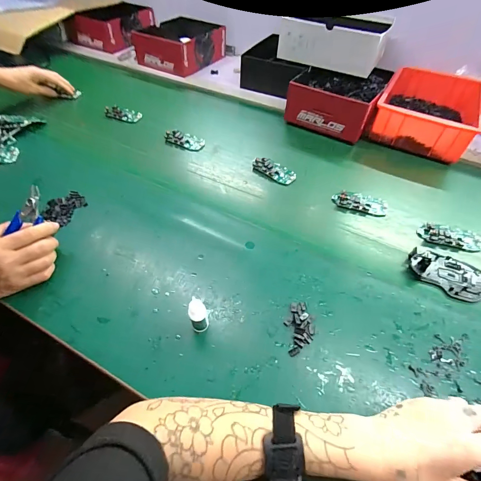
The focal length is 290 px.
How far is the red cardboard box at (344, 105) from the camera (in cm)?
73.5
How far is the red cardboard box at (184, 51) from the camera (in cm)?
93.8
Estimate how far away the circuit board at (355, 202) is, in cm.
55.3
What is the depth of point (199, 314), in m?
0.36
